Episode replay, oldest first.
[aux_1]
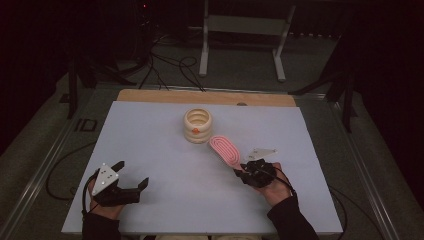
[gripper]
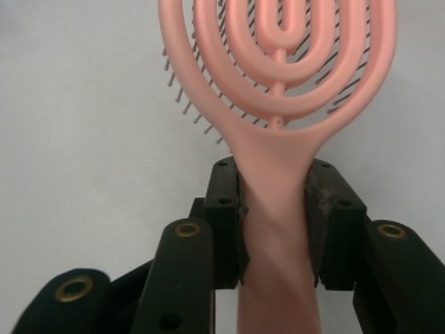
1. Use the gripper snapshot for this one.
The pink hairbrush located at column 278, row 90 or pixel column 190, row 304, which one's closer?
Should be pixel column 190, row 304.
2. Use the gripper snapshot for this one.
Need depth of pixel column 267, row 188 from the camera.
Roughly 8.5 centimeters from the viewpoint.
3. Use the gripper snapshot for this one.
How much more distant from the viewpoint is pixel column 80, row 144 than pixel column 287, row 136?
Around 10.2 centimeters, I think.
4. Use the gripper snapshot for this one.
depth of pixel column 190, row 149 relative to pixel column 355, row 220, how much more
Pixel column 190, row 149 is 11.0 centimeters farther back.
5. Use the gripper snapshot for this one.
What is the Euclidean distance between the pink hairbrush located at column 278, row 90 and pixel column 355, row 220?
Just about 4.0 centimeters.
